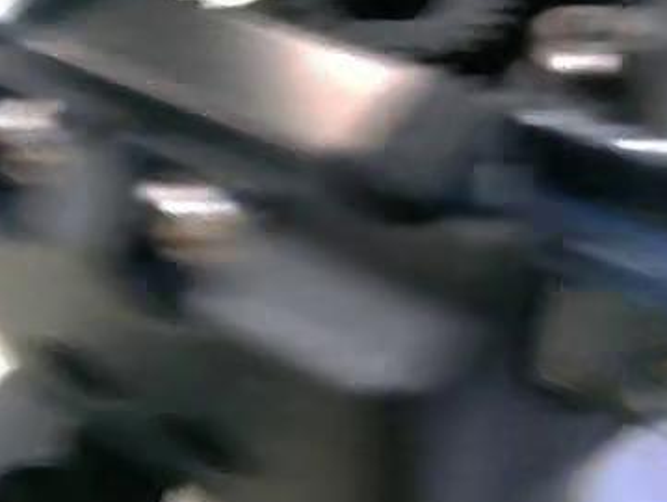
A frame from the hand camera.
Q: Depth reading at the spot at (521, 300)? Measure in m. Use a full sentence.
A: The z-distance from the camera to the spot at (521, 300) is 0.054 meters.
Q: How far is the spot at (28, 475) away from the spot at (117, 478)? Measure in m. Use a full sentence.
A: The spot at (28, 475) and the spot at (117, 478) are 0.012 meters apart.
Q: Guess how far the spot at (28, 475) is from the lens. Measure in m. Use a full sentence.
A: Along the camera's viewing axis, the spot at (28, 475) is 0.064 meters out.
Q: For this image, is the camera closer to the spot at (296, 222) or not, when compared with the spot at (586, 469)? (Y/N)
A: Y
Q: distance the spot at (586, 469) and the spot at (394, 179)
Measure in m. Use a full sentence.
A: The vector from the spot at (586, 469) to the spot at (394, 179) has a length of 0.058 meters.
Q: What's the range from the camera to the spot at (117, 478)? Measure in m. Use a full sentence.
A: The image puts the spot at (117, 478) at a depth of 0.074 meters.
